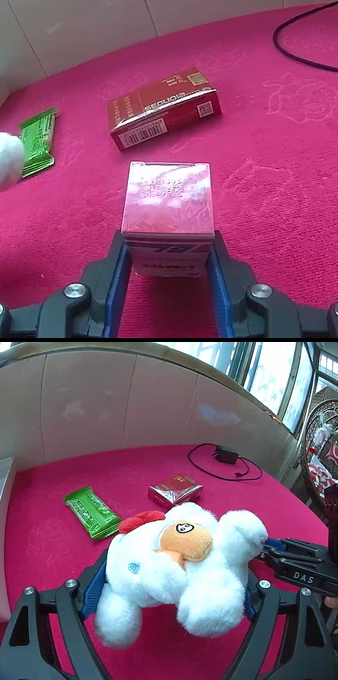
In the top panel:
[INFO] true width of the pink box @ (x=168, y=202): 0.03m.
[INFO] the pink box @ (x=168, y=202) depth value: 0.10m.
